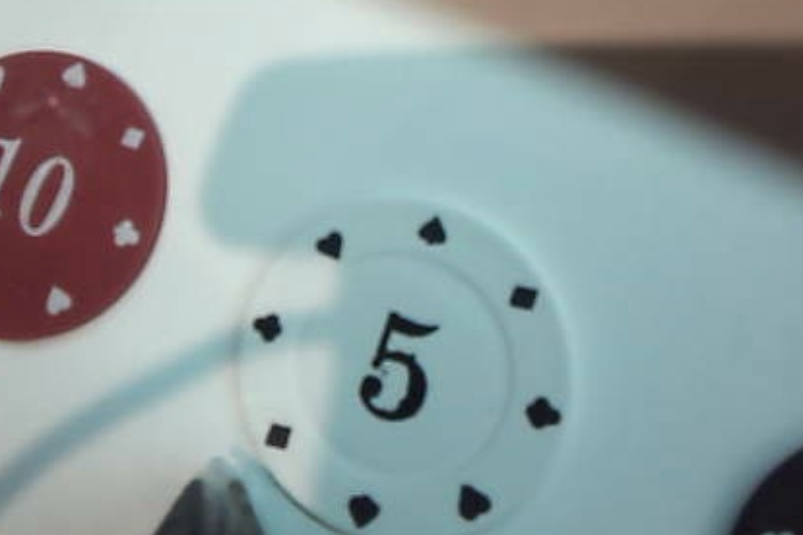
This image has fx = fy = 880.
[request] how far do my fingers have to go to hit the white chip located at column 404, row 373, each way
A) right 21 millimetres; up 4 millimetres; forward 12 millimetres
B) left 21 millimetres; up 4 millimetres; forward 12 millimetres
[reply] A
